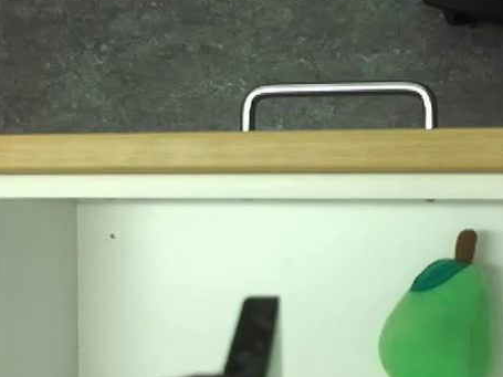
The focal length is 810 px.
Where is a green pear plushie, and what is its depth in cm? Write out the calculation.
Location: (438, 337)
Opposite edges: (386, 320), (491, 316)
Apparent size = sqrt((491 - 386)**2 + (320 - 316)**2) = 105 px
Real size ~ 5.3 cm
Distance from the camera = focal length * real size / apparent size = 810 * 5.3 / 105 = 40.9 cm
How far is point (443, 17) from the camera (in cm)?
117.1
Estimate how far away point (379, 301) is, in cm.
49.5
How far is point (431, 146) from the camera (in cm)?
36.3
